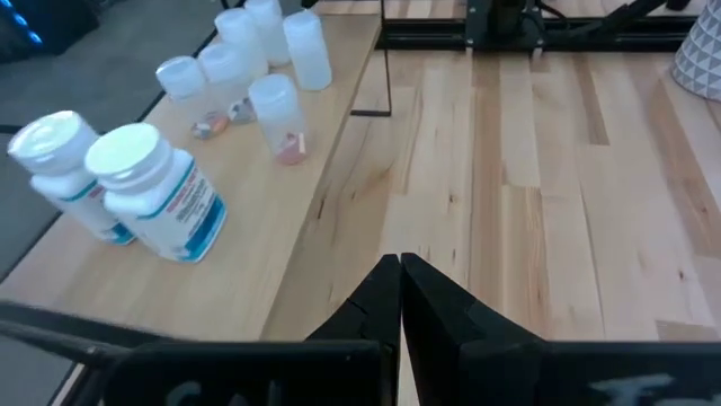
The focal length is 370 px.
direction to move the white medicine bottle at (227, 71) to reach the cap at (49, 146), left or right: left
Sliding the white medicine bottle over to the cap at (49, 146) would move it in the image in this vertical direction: down.
